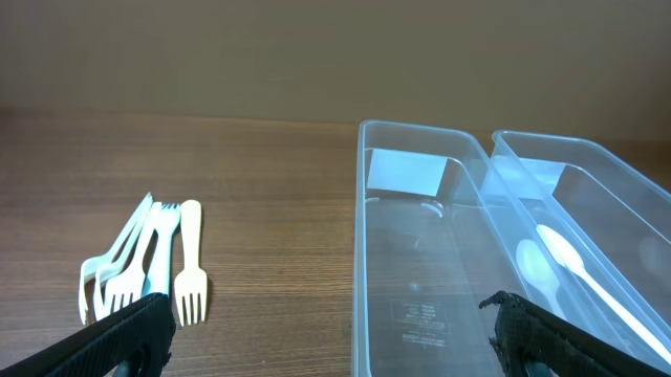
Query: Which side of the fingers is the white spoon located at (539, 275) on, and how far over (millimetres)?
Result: Right: 173 millimeters
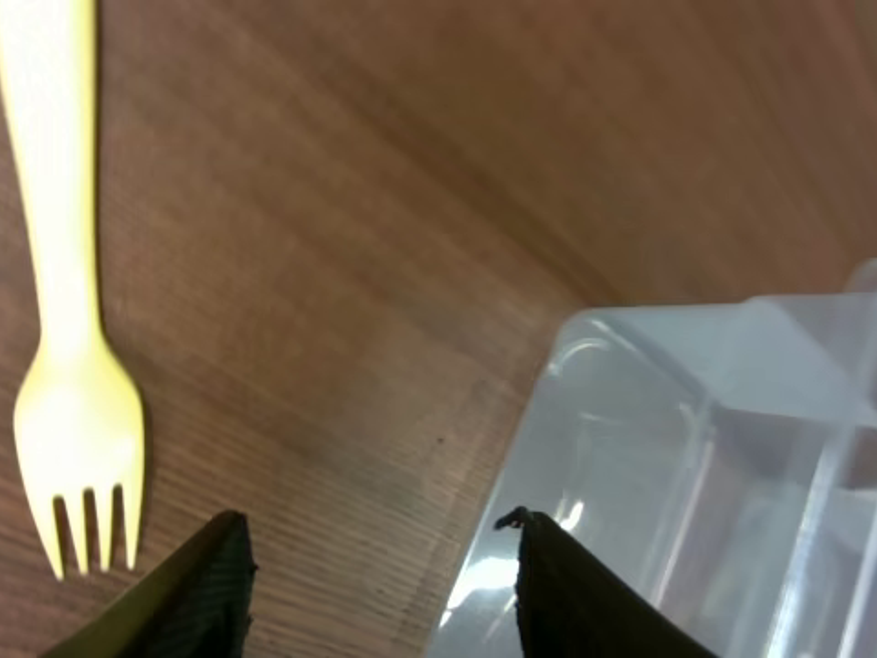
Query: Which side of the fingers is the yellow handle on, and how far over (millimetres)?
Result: Left: 76 millimeters
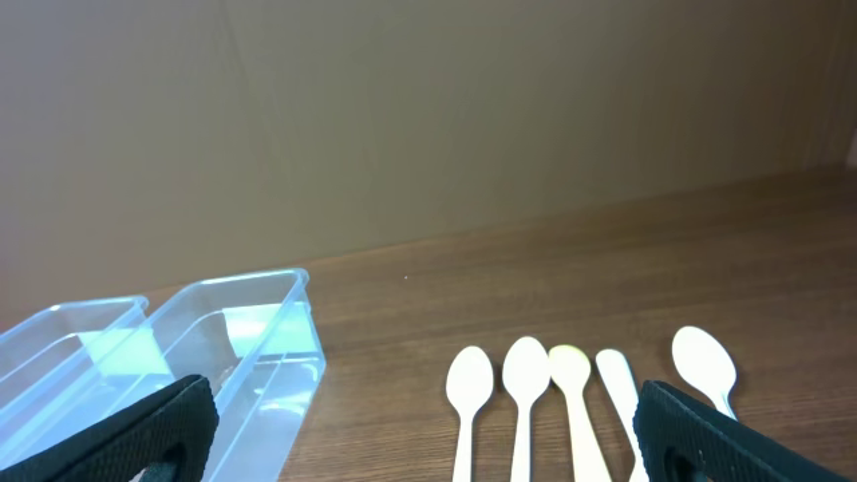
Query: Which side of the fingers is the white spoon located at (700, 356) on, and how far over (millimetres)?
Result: Right: 201 millimeters
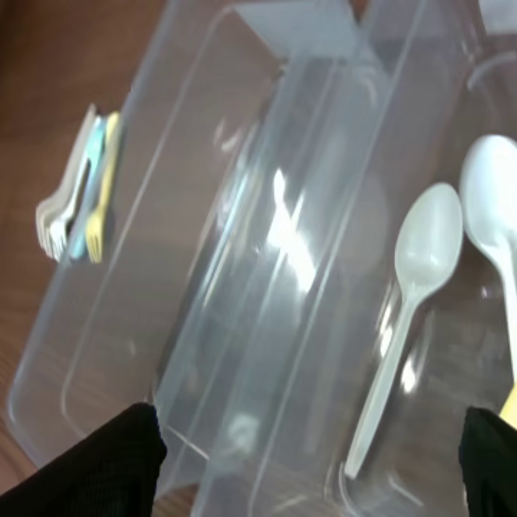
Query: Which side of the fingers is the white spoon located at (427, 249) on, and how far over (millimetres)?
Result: Right: 63 millimeters
